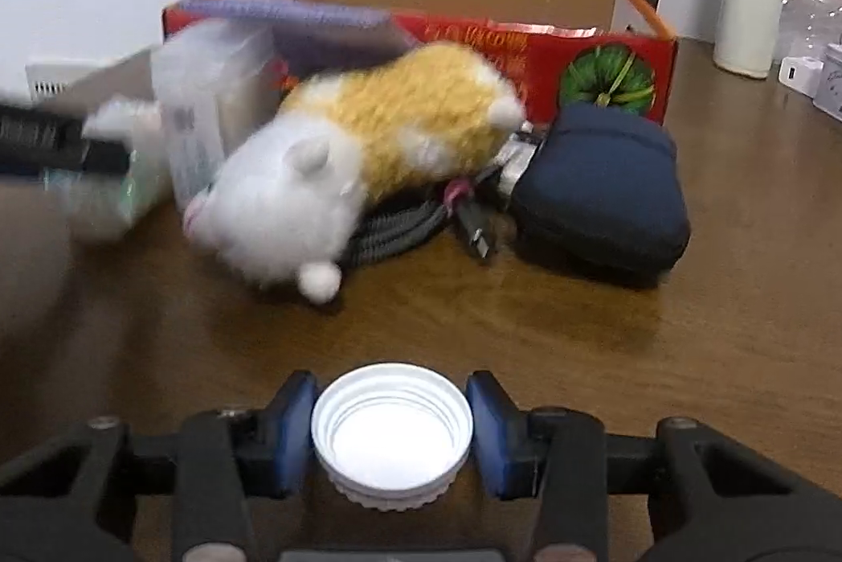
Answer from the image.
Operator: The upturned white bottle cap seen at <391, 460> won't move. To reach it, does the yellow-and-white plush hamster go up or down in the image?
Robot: Down
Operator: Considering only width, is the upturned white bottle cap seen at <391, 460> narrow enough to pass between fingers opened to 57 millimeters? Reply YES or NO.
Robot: YES
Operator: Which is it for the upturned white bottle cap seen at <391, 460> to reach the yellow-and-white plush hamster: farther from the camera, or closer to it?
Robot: Farther
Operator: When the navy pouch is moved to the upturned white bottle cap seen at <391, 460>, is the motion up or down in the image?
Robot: Down
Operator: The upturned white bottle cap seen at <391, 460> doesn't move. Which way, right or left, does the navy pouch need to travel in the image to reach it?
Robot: Left
